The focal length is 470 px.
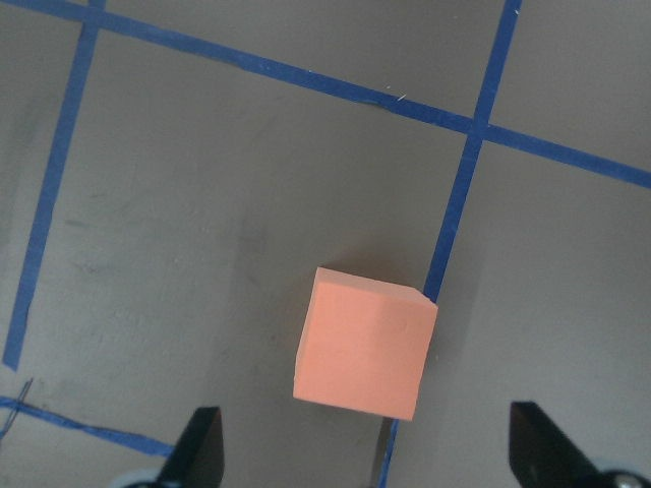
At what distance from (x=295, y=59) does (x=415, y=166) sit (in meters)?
0.095

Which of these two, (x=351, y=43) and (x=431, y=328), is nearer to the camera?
(x=431, y=328)

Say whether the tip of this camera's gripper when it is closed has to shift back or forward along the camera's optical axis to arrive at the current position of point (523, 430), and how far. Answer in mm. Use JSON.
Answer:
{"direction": "back", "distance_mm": 25}

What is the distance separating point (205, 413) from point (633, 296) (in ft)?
0.909

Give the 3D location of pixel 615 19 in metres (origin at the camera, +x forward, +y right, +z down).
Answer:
(0.282, 0.174, -0.136)

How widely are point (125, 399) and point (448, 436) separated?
0.203m

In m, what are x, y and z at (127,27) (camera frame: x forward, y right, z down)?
(0.273, -0.116, -0.127)

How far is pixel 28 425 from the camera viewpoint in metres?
0.289

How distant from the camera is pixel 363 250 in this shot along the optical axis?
288 mm

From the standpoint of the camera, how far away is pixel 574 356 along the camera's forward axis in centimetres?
29.8

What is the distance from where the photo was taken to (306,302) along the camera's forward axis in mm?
290

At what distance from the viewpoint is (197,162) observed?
28.1cm

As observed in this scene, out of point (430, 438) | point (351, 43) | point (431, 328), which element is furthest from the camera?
point (430, 438)

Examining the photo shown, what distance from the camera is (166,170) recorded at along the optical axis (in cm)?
28.0

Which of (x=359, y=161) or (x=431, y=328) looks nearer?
(x=431, y=328)

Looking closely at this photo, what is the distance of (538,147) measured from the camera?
11.25 inches

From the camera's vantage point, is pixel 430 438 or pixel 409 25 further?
pixel 430 438

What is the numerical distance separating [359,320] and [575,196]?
16.3cm

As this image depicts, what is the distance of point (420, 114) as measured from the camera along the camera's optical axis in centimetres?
28.2

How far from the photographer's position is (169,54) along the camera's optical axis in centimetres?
27.5

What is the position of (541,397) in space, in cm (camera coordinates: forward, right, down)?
(29.9, 13.6, 9.6)

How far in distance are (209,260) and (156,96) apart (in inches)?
4.00

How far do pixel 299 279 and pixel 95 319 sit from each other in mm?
126

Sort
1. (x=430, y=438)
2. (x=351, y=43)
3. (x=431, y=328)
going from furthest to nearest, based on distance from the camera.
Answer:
(x=430, y=438), (x=351, y=43), (x=431, y=328)

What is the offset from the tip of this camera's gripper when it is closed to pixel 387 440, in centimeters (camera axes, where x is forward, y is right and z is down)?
(13.8, 2.6, 6.6)

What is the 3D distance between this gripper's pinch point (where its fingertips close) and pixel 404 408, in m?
0.083

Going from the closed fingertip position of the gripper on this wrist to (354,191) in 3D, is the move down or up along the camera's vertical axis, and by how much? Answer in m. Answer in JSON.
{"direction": "up", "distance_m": 0.090}
